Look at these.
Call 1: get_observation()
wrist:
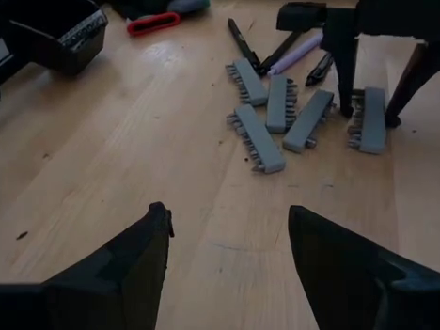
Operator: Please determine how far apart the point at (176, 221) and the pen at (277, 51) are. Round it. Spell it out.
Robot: twenty-five centimetres
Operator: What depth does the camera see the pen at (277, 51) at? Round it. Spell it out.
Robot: thirty-seven centimetres
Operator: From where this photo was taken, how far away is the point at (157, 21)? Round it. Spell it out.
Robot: forty-five centimetres
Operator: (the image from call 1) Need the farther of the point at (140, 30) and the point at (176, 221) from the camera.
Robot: the point at (140, 30)
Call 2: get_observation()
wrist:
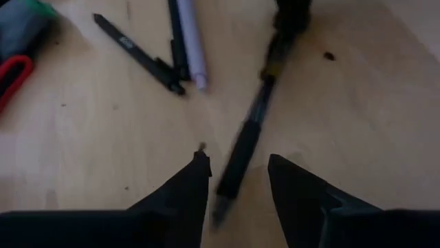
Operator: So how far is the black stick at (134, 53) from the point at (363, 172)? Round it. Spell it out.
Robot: seventeen centimetres
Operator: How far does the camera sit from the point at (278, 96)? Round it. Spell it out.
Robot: thirteen centimetres
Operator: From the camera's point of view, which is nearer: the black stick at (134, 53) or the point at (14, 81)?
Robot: the black stick at (134, 53)
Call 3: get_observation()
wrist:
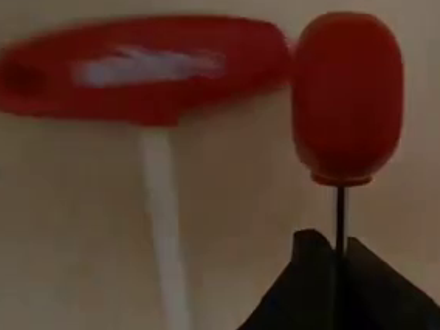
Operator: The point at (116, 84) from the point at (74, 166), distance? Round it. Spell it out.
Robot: three centimetres
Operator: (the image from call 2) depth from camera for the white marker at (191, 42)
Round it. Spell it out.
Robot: sixteen centimetres
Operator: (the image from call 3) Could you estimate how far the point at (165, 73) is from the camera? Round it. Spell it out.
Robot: thirteen centimetres
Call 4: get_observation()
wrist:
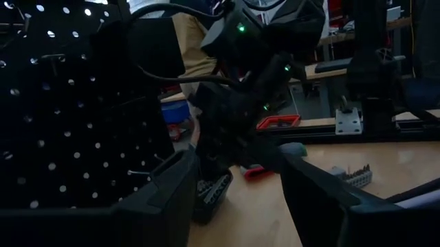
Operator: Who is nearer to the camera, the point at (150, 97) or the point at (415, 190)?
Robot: the point at (415, 190)
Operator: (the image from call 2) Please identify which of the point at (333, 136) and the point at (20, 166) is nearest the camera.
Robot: the point at (333, 136)
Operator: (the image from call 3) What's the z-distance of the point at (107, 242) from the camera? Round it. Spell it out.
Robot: fifteen centimetres
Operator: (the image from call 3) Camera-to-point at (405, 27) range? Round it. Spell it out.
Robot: fourteen centimetres
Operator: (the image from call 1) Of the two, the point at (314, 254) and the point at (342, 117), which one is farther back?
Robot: the point at (342, 117)
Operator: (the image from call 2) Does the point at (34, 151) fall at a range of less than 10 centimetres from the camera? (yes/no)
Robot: no
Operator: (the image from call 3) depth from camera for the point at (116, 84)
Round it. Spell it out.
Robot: thirteen centimetres
